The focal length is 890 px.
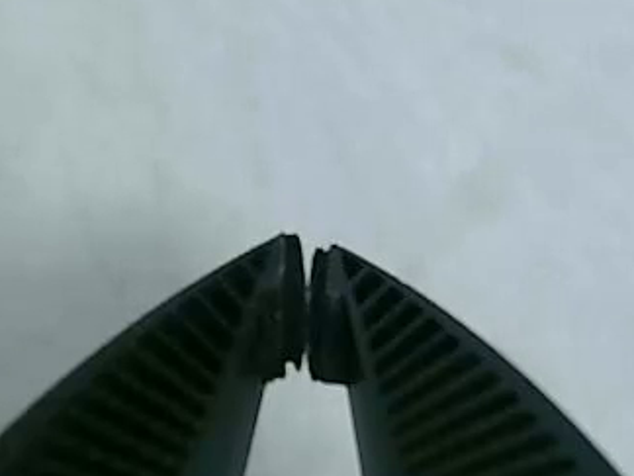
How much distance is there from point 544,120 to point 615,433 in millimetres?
60

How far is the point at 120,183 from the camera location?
0.17 m

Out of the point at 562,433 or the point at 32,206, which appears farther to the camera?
the point at 32,206

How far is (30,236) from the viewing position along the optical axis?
176mm

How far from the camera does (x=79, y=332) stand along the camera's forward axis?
175mm

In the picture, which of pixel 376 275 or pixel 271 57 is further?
pixel 271 57

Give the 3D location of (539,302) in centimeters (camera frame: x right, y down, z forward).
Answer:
(4.2, 1.2, 17.0)

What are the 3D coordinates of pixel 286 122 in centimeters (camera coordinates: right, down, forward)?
(-0.6, -2.3, 17.3)

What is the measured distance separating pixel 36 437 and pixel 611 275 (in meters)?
0.11

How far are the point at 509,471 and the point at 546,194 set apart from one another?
0.09m

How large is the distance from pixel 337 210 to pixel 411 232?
1.5cm

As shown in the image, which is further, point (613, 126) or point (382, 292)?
point (613, 126)

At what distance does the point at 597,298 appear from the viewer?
169 millimetres

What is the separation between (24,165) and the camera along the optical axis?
176 millimetres

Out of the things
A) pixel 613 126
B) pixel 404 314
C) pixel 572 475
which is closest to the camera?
pixel 572 475

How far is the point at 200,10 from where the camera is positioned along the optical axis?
0.572 feet

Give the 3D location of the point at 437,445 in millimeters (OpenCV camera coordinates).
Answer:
(13, 21, 95)

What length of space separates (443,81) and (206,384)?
0.09 m

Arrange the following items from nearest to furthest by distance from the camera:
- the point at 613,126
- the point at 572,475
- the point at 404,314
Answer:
1. the point at 572,475
2. the point at 404,314
3. the point at 613,126

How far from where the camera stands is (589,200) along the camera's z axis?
6.67 inches

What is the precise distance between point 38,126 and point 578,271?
10.9cm

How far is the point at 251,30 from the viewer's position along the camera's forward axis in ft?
0.57

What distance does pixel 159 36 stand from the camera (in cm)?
17.5
